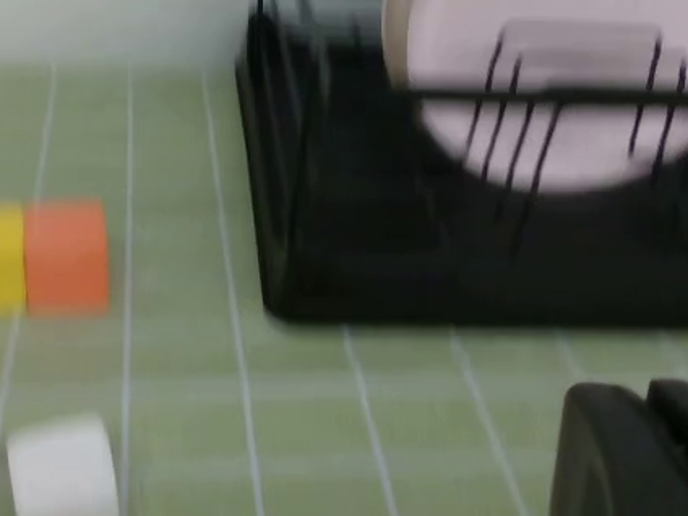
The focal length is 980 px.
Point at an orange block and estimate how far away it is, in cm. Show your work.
Location: (64, 232)
Edges: (66, 203), (66, 312)
Size in pixels = 312 - 203 = 109 px
Real size ≈ 5.0 cm
Depth = focal length × real size / size in pixels = 980 × 5.0 / 109 = 45.0 cm
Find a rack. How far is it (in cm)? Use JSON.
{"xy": [378, 229], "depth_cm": 48.4}
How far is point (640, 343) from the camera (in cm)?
44.6
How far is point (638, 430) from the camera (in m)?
0.097
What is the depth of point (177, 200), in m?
0.531
